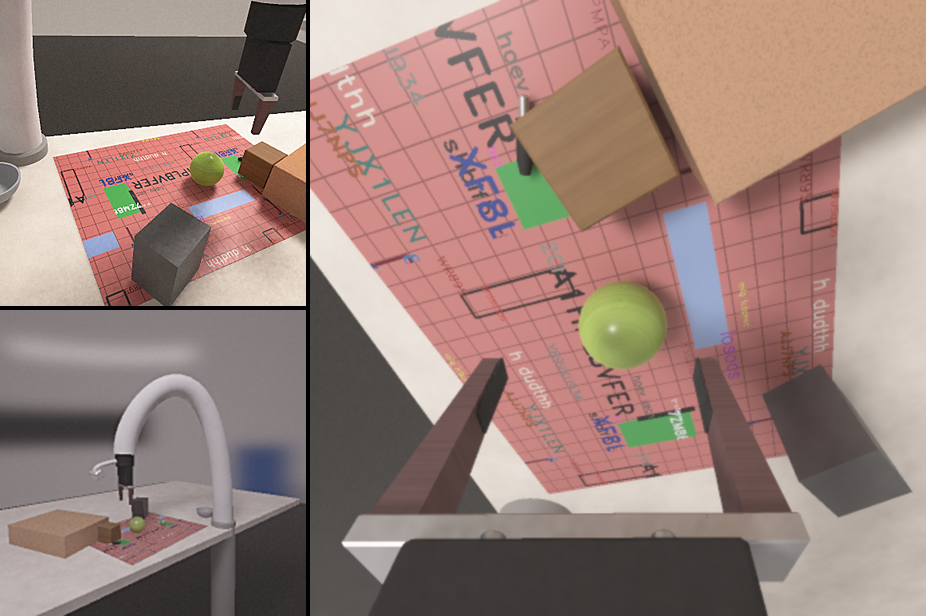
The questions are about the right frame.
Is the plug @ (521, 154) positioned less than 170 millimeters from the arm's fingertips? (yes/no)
yes

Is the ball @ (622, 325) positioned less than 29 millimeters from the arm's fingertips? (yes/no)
no

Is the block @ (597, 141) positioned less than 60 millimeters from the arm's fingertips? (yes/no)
no

